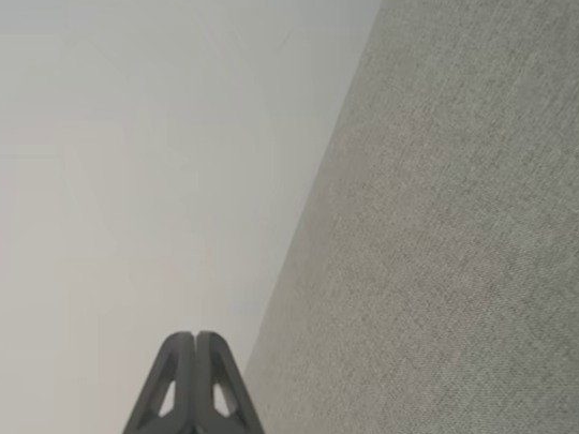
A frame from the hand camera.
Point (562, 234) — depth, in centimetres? roughly 17.9 centimeters
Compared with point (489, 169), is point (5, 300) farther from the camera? yes
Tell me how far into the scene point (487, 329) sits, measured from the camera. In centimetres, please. roughly 19.7 centimeters
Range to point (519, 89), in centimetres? roughly 20.9 centimeters
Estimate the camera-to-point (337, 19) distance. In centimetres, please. roughly 56.3 centimeters
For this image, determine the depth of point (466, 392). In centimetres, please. roughly 20.1 centimeters
